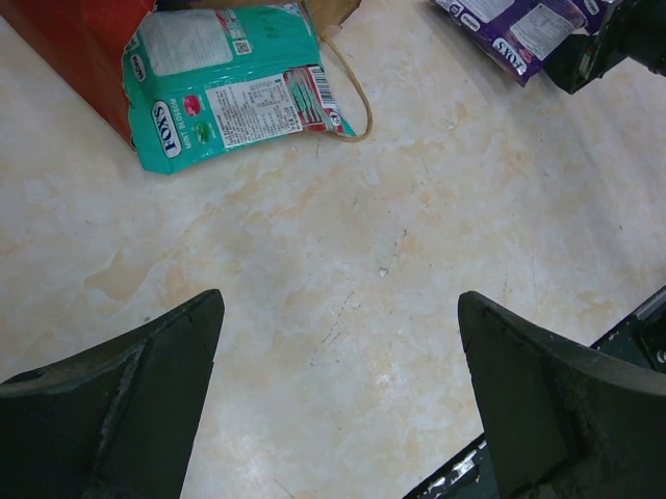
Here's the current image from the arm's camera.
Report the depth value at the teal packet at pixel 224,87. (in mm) 299 millimetres
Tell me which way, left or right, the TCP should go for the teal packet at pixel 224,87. left
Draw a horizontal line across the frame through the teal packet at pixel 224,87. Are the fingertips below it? yes
